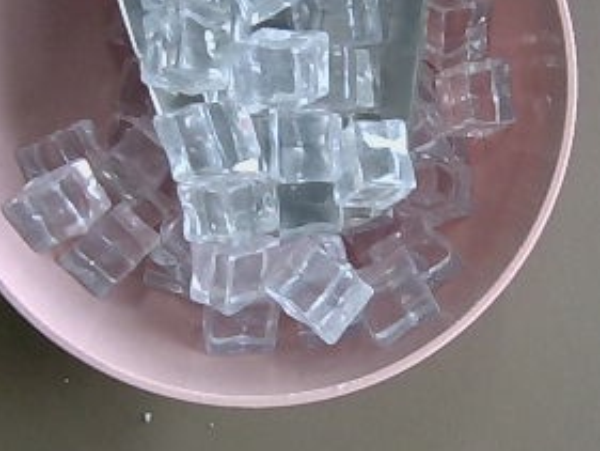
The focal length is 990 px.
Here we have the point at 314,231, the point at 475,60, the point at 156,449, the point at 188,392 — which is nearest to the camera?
the point at 188,392

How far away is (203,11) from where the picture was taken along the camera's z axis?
1.008 ft

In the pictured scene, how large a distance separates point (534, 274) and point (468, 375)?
49 mm

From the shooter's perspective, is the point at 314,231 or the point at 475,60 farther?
the point at 475,60

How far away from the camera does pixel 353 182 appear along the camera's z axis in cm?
30.6

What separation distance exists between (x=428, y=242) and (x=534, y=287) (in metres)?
0.088

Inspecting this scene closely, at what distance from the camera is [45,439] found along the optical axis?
39.7 centimetres

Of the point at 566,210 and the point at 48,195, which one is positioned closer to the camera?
the point at 48,195

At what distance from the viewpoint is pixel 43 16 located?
13.88 inches

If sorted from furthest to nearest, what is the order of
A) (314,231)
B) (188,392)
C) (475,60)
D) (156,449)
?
1. (156,449)
2. (475,60)
3. (314,231)
4. (188,392)

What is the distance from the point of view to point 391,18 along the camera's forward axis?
312 millimetres

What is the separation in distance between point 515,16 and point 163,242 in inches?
5.67

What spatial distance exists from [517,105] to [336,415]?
0.145m

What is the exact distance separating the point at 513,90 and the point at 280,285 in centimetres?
10.9

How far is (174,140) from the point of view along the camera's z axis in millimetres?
313

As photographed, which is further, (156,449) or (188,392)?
(156,449)

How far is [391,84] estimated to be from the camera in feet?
1.028

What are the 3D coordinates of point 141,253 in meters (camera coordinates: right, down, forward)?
(-0.054, 0.010, 0.345)

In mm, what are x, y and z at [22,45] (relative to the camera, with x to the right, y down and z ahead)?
(-95, -62, 346)

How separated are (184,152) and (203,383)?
72mm

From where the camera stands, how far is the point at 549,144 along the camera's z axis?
0.314 meters

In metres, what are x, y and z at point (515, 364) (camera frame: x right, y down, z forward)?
(0.088, 0.057, 0.398)

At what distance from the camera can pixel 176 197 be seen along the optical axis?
349 millimetres
